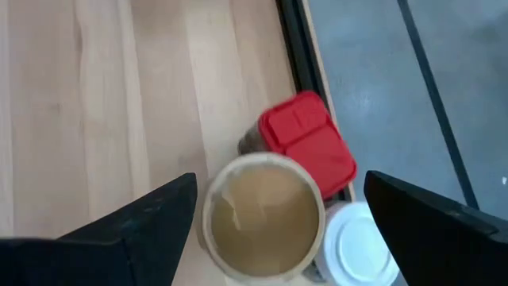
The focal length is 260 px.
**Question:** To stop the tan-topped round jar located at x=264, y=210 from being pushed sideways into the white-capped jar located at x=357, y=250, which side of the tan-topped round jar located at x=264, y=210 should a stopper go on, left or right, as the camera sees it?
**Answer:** Right.

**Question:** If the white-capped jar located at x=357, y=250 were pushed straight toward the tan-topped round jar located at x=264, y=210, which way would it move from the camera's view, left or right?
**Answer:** Left.

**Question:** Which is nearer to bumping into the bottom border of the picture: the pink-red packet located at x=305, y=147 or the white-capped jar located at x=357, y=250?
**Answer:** The white-capped jar.

